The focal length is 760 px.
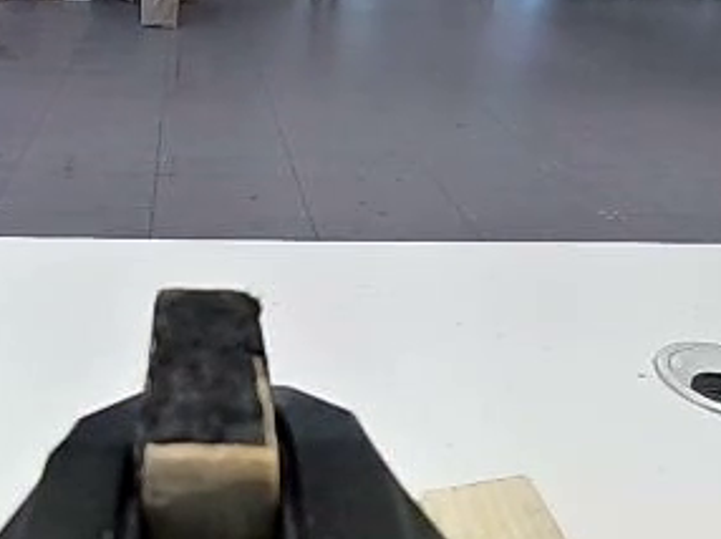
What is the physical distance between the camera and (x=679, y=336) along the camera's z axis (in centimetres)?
38.2

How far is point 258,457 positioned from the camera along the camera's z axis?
6.6cm

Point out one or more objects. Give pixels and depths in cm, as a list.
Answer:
- short crossbar (213,517): 6.6 cm

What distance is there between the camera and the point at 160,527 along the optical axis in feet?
0.22

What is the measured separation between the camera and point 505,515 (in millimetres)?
219

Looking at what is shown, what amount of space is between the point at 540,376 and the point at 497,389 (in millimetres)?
24

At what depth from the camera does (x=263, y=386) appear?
7.7 cm

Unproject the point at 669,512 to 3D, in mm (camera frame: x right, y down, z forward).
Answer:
(104, 83, 262)

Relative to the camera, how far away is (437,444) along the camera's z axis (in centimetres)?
28.4

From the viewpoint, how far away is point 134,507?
0.07 metres

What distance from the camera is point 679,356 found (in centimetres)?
36.5

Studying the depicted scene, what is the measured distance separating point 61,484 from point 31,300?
0.32m

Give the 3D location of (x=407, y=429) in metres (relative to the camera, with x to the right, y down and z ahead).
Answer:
(0.018, 0.061, 0.291)
